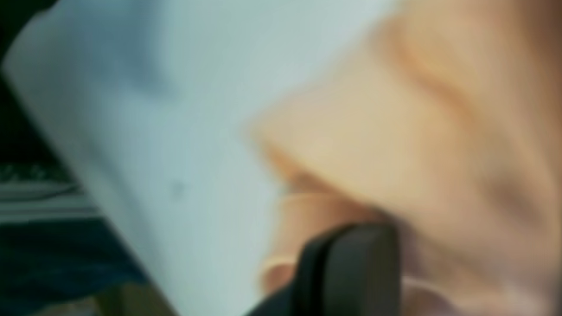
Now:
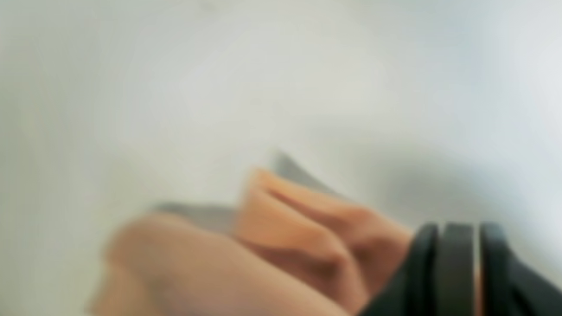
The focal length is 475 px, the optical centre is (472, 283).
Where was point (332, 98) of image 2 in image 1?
out of view
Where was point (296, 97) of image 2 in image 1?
out of view
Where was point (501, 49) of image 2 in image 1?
out of view
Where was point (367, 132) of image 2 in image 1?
out of view
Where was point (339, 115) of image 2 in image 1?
out of view
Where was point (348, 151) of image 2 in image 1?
out of view
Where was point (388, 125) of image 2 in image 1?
out of view
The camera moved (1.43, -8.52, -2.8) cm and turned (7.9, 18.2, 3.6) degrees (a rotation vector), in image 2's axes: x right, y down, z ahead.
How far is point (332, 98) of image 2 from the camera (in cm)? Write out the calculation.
Match in image 1: out of view, so can't triangulate
Depth ≈ 12.1 cm
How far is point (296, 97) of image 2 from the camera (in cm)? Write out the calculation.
Match in image 1: out of view, so can't triangulate
Depth ≈ 12.4 cm
